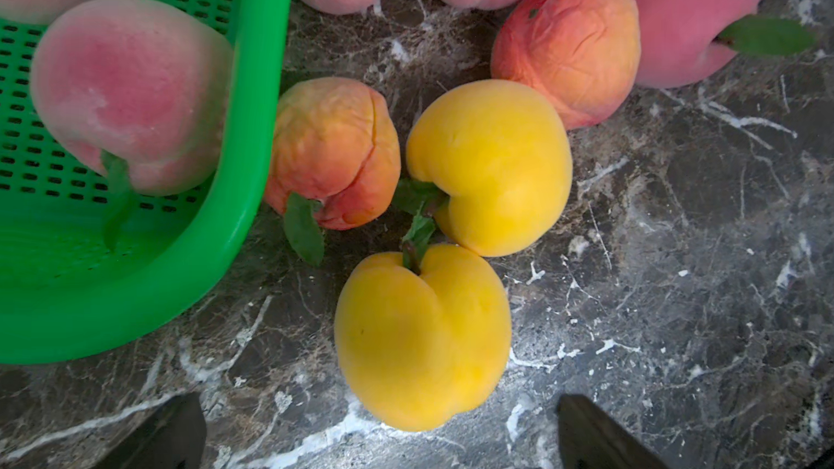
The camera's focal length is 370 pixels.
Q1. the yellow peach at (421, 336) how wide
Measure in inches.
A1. About 3.1 inches

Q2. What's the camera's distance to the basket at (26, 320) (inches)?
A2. About 4.2 inches

